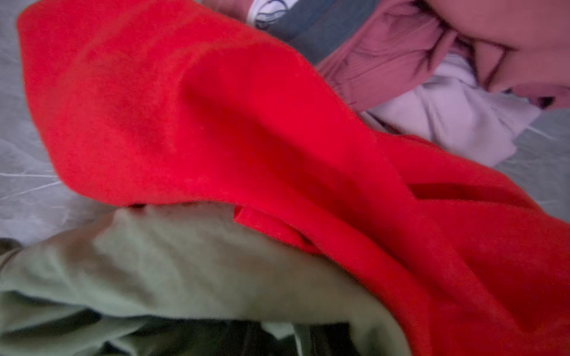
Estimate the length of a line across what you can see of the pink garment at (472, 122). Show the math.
Actual span ≈ 7.2 cm
Opposite edges: (417, 87), (515, 151)
Apparent span = √((515 - 417)² + (151 - 87)²) = 117 px
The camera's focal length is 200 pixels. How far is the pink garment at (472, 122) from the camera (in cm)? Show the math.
Distance = focal length × actual span / apparent span = 200 × 7.2 / 117 = 12.3 cm
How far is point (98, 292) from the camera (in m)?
0.075
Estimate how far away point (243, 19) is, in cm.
12.3
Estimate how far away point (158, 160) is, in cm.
7.1
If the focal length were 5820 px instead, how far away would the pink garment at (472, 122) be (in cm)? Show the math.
Distance = focal length × actual span / apparent span = 5820 × 7.2 / 117 = 358.2 cm
